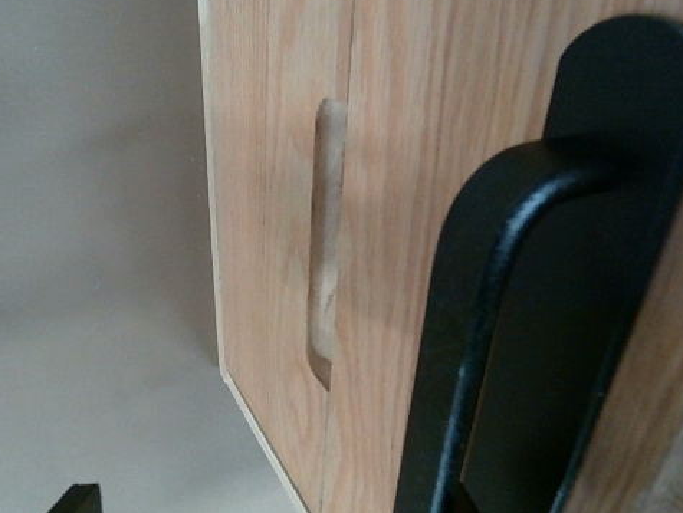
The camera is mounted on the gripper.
the top drawer at (531, 219) depth (from camera) ... 10.0 cm
the point at (446, 430) depth (from camera) ... 11.8 cm
lens-to-point at (177, 416) distance ... 41.0 cm
the point at (409, 56) depth value ... 16.4 cm
farther of the point at (411, 94) and the point at (508, 377) ... the point at (411, 94)
